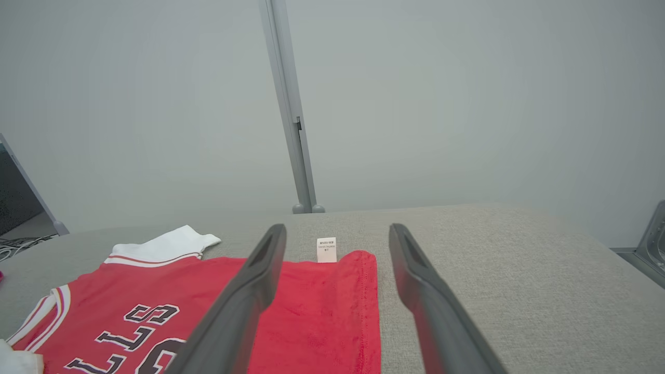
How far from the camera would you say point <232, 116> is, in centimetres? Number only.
72

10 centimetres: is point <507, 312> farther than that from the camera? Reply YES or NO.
YES

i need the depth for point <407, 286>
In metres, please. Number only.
0.09

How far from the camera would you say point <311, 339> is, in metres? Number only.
0.24

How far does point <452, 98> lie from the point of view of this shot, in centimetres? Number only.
62

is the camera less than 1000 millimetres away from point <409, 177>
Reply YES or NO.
YES

